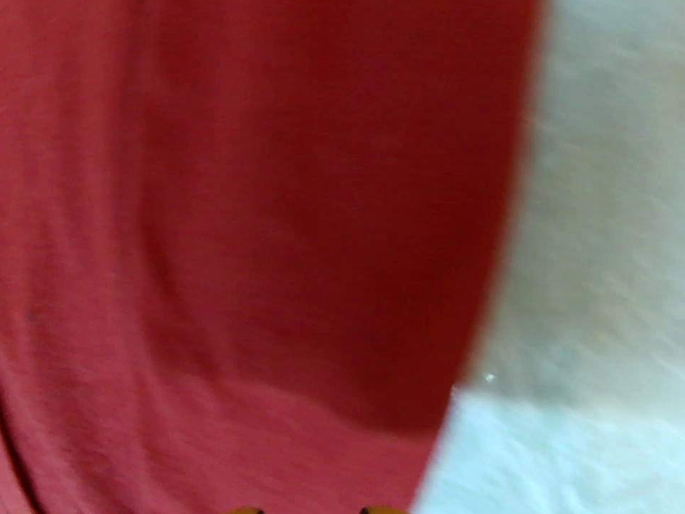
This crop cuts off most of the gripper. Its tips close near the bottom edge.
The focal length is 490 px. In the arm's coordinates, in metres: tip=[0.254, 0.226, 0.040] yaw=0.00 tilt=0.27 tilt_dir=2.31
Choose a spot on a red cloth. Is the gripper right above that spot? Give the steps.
Red cloth: pixel (175, 152)
Going straight down, the gripper lands at: (328, 431)
Offset right in the picture ≈ -0.035 m
Offset up in the picture ≈ 0.069 m
Picture right, in the arm's axes = (cos(yaw), sin(yaw)) = (cos(0.00), sin(0.00)) = (1.000, 0.000)
Picture up, in the arm's axes = (-sin(yaw), cos(yaw)) = (0.000, 1.000)
Move = offset right × picture right + offset up × picture up = -0.035 × (1.000, 0.000) + 0.069 × (0.000, 1.000) = (-0.035, 0.069) m
Goal = tip + move = (0.254, 0.226) + (-0.035, 0.069) = (0.219, 0.295) m
Distance to move = √((-0.035)² + 0.069²) = 0.077 m
Lined up (within 0.02 m)? 0.077 ≥ 0.02, so no
